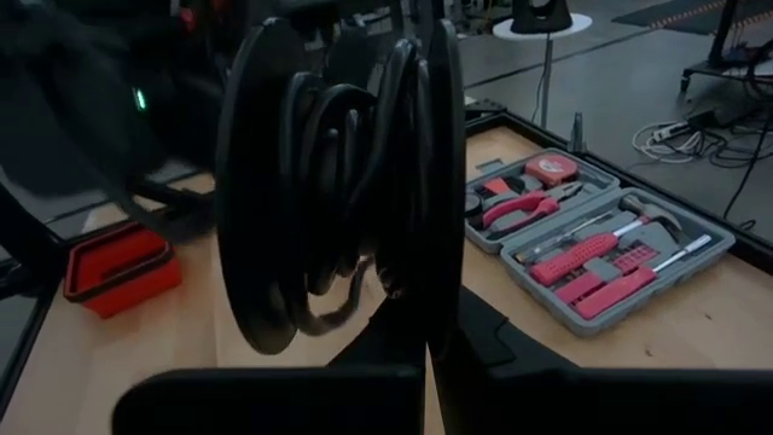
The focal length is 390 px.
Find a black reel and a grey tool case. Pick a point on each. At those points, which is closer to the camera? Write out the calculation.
Black reel: at (339, 193), depth: about 8.8 cm
Grey tool case: at (647, 243), depth: about 40.5 cm
Depths: 8.8 < 40.5
Closer: black reel
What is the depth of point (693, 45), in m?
3.02
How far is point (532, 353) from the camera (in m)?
0.06
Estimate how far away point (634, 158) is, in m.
1.97
